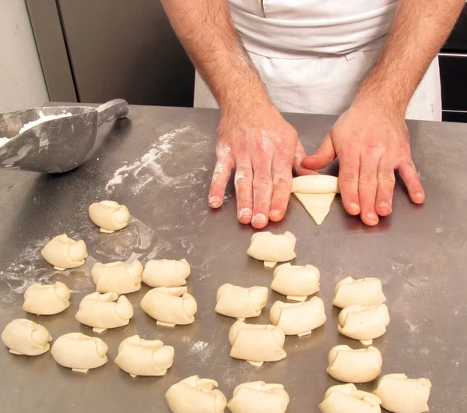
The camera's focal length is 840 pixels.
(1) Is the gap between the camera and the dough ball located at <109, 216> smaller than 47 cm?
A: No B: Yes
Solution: A
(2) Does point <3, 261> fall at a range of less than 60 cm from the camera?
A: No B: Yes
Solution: A
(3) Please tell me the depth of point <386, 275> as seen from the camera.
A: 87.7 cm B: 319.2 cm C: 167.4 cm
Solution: A
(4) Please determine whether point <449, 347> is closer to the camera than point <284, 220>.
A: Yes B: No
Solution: A
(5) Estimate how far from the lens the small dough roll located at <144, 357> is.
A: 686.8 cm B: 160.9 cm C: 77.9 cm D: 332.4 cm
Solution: C
